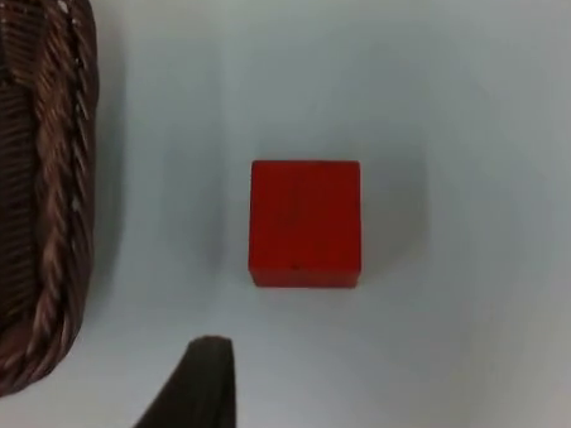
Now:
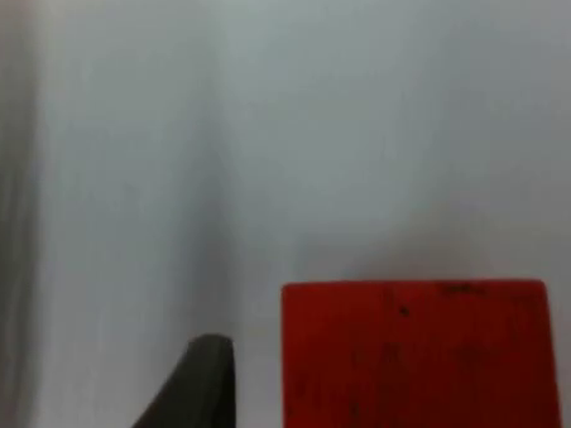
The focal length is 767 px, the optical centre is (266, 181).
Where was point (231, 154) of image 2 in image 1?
[226, 118]
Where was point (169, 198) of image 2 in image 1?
[193, 137]
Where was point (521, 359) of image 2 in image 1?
[345, 193]
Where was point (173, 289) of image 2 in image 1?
[193, 181]
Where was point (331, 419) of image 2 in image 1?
[268, 214]
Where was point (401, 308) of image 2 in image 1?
[300, 173]
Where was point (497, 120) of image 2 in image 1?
[358, 109]
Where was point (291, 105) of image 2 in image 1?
[258, 95]
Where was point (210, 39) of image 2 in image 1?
[218, 59]
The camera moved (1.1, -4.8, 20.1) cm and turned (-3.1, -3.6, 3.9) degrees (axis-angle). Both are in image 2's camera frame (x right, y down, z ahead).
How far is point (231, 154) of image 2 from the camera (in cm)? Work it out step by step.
In image 1: (226, 118)
Lens distortion: small
With the camera's turn undone = (226, 118) rotated by (3.1, 3.6, -3.9) degrees = (268, 77)
Parallax in y = 77 - 154 = -77 px
Pixels from centre = 77 - 181 = -104 px
Depth = (focal length × move down - pixels from centre × move ahead) / parallax = (767 × (-4.8) - (-104) × 20.1) / (-77) = (-3681.6 - (-2090.4)) / (-77) = -1591.2 / (-77) = 20.7 cm
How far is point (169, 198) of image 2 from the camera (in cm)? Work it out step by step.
In image 1: (193, 137)
Lens distortion: small
With the camera's turn undone = (193, 137) rotated by (3.1, 3.6, -3.9) degrees = (237, 99)
Parallax in y = 99 - 198 = -99 px
Pixels from centre = 99 - 181 = -82 px
Depth = (focal length × move down - pixels from centre × move ahead) / parallax = (767 × (-4.8) - (-82) × 20.1) / (-99) = (-3681.6 - (-1648.2)) / (-99) = -2033.4 / (-99) = 20.5 cm
